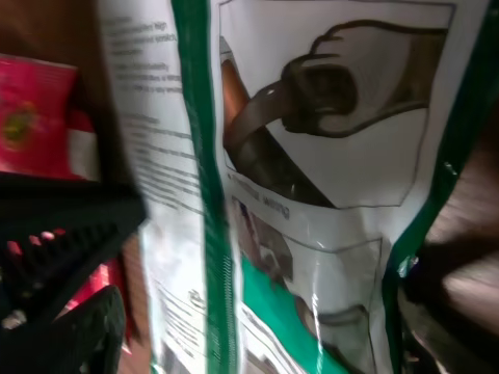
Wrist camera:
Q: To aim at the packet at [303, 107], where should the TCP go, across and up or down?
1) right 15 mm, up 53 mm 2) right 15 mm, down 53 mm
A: 1)
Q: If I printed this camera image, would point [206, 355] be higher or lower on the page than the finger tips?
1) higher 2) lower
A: 2)
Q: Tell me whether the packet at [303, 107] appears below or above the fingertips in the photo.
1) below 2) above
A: 2)
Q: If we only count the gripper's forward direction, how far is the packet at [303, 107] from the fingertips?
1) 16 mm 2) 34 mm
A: 1)
